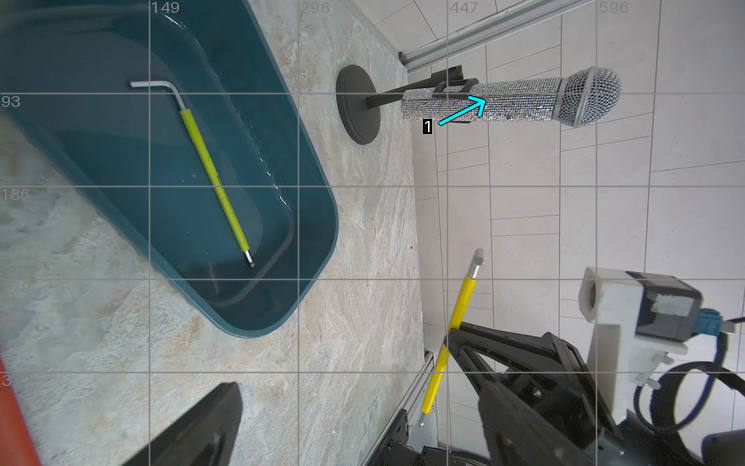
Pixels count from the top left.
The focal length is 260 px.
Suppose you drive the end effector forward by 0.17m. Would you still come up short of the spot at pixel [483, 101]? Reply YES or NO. YES.
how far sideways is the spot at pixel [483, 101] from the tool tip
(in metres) It's 0.138m right.
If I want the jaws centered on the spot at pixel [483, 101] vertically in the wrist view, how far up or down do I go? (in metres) 0.091m up in the tool frame.
